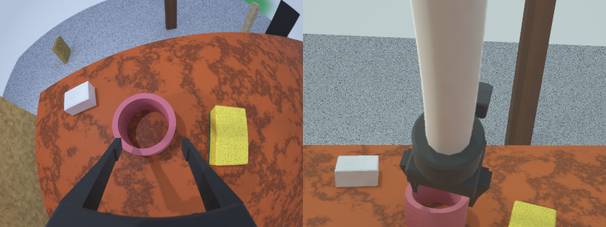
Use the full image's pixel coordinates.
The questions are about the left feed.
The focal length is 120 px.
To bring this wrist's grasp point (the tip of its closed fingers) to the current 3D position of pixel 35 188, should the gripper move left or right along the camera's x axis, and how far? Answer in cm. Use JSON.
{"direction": "left", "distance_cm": 45.7}

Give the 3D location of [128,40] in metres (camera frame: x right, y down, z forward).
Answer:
(-0.317, -0.992, 1.459)

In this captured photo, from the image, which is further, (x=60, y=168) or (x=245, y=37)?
(x=245, y=37)

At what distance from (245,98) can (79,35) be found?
8.813 feet

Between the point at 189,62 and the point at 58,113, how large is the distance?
1.153 ft

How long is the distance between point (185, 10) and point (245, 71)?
2.40m

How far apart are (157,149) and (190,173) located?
0.272 ft

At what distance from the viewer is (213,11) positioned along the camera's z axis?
5.501ft

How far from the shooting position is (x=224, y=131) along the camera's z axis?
167 mm

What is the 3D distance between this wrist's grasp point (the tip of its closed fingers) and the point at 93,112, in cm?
16.9

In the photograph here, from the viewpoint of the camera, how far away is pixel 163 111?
20.4 centimetres

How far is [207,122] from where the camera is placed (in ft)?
0.70

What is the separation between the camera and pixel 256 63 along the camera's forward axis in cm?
25.0

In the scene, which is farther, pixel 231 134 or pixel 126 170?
pixel 126 170

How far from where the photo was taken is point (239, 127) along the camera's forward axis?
0.17 m

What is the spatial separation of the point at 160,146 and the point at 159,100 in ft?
0.23

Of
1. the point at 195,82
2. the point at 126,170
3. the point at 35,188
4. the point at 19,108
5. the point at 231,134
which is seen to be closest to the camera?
the point at 231,134

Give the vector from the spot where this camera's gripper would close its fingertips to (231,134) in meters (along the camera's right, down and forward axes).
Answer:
(0.125, -0.004, 0.024)

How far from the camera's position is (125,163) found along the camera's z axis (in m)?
0.20

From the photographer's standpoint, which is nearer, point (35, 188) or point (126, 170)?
point (126, 170)

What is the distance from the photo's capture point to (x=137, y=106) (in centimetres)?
21.1

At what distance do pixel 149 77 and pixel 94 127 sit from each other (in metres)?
0.16

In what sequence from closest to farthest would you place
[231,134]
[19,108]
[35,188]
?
[231,134]
[35,188]
[19,108]

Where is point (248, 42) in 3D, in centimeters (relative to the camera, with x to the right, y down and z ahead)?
(33.6, -24.7, 28.4)

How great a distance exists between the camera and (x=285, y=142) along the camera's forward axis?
0.17m

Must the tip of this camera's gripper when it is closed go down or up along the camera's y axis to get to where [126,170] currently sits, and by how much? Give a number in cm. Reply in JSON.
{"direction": "down", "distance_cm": 6.4}

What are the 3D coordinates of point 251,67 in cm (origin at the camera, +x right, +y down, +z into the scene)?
(27.7, -12.6, 24.5)
